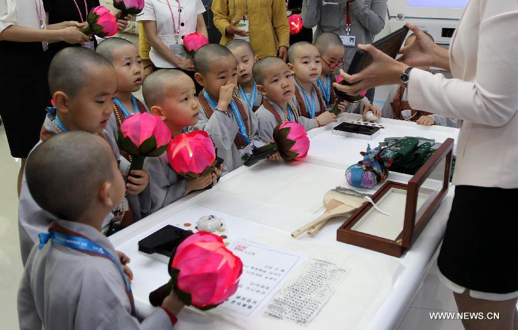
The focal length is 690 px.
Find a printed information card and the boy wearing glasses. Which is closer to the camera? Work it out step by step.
Printed information card: at (259, 277), depth ≈ 152.0 cm
Boy wearing glasses: at (329, 76), depth ≈ 330.9 cm
Comparison: 152.0 < 330.9
Closer to the camera: printed information card
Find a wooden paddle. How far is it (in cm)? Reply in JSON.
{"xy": [331, 210], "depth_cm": 178.1}
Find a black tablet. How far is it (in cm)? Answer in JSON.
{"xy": [382, 45], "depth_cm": 175.4}
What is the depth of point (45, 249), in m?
1.358
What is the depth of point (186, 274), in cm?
133.4
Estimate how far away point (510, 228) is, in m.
1.498
